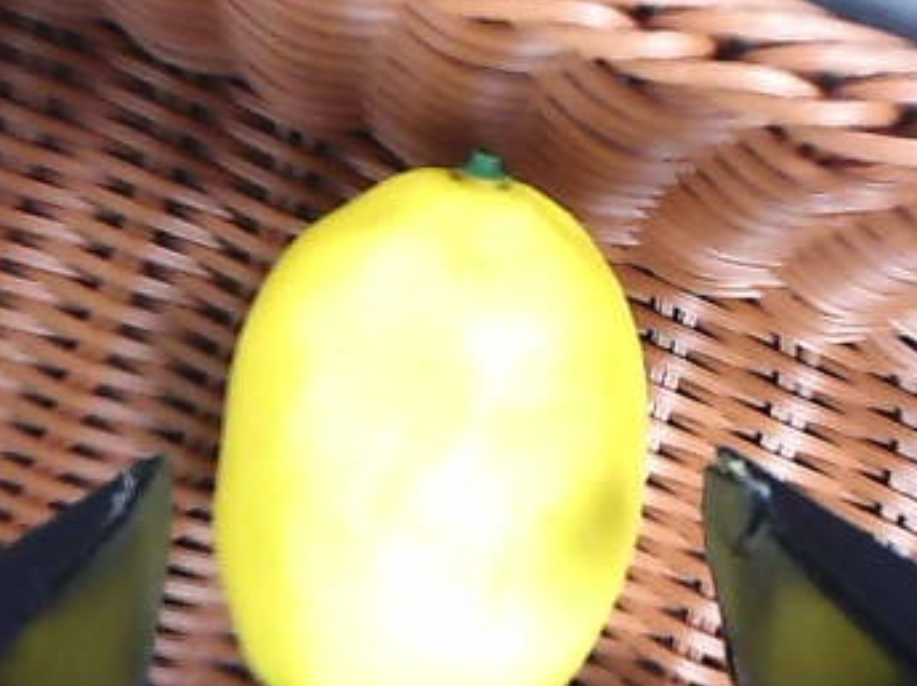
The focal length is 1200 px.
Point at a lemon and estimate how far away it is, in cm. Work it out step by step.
Pixel: (426, 466)
Opposite edges: (222, 440), (642, 490)
Size in pixels = √((642 − 222)² + (490 − 440)²) = 423 px
Physical size ≈ 5.4 cm
Distance = focal length × physical size ÷ size in pixels = 1200 × 5.4 ÷ 423 = 15.3 cm
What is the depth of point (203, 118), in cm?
19.4
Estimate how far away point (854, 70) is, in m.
0.14
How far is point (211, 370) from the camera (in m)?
0.20
